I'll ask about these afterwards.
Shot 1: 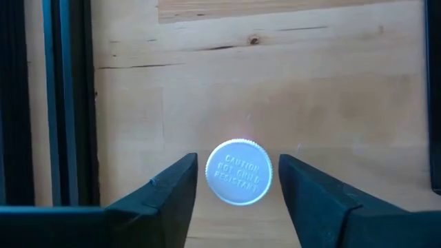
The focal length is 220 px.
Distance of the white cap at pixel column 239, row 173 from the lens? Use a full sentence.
Looking through the camera, the white cap at pixel column 239, row 173 is about 94 mm away.
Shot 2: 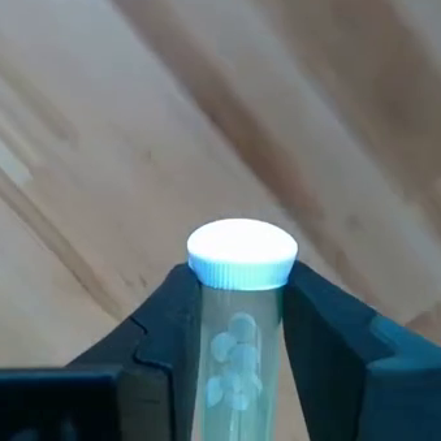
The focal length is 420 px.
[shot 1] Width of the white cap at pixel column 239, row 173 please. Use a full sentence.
The width across the white cap at pixel column 239, row 173 works out to 29 mm.
